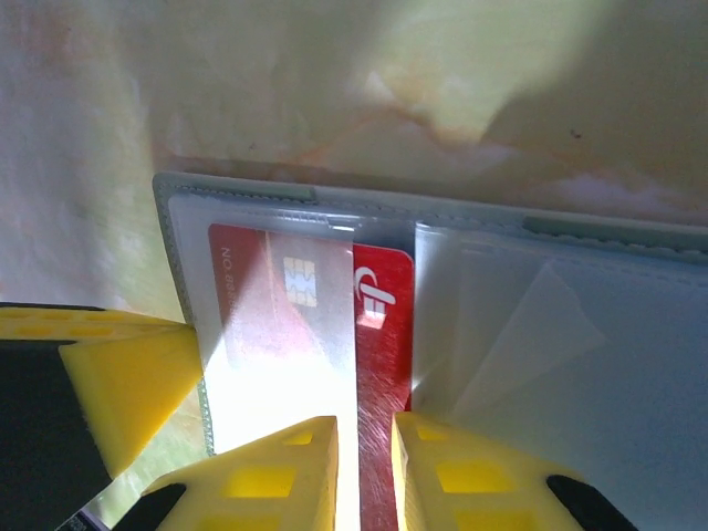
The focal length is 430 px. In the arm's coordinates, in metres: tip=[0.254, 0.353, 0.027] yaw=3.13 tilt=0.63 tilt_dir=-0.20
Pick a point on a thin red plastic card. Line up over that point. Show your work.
Thin red plastic card: pixel (382, 321)
Where the gripper would land: (386, 414)
Offset right in the image: about 0.000 m
Offset up in the image: about 0.024 m
Image right, in the arm's axes = (cos(yaw), sin(yaw)) = (cos(3.13), sin(3.13)) = (-1.000, 0.012)
Image up, in the arm's axes = (-sin(yaw), cos(yaw)) = (-0.012, -1.000)
Move = offset right * image right + offset up * image up = 0.000 * (-1.000, 0.012) + 0.024 * (-0.012, -1.000) = (0.000, -0.024) m
Target = tip + move = (0.254, 0.353) + (0.000, -0.024) = (0.254, 0.329) m
Length of the move = sqrt(0.000^2 + (-0.024)^2) = 0.024 m
Lined up before the move (within 0.02 m)? 0.024 >= 0.02, so no
